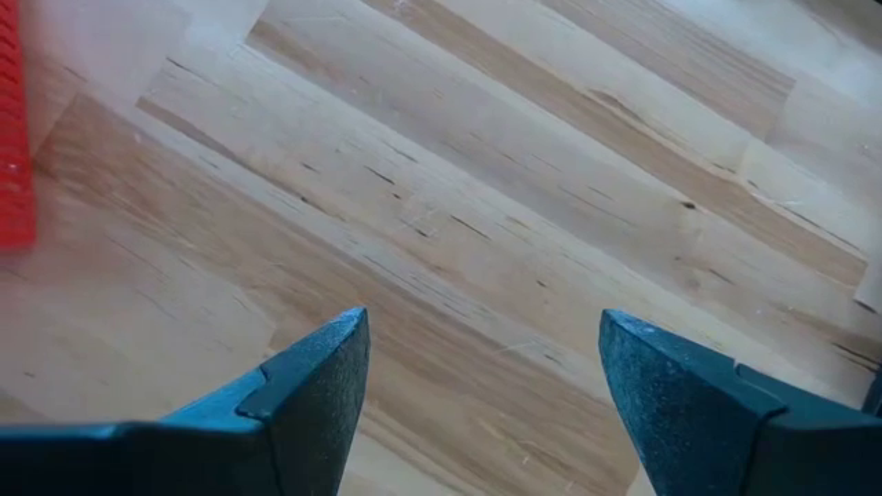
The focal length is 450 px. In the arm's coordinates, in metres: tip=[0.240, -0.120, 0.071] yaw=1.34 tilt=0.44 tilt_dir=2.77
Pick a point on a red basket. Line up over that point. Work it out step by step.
Red basket: at (17, 190)
Spot straight below the gripper: (460, 307)
Offset right in the image ~ -0.170 m
Offset up in the image ~ 0.044 m
Image right, in the arm's axes = (cos(yaw), sin(yaw)) = (cos(1.34), sin(1.34)) = (0.229, 0.973)
Image up, in the arm's axes = (-sin(yaw), cos(yaw)) = (-0.973, 0.229)
Move = offset right * image right + offset up * image up = -0.170 * (0.229, 0.973) + 0.044 * (-0.973, 0.229) = (-0.082, -0.155) m
New position = tip + move = (0.240, -0.120) + (-0.082, -0.155) = (0.158, -0.275) m
Length of the move = sqrt((-0.082)**2 + (-0.155)**2) = 0.175 m
Lined up before moving (within 0.02 m)? 0.175 >= 0.02, so no
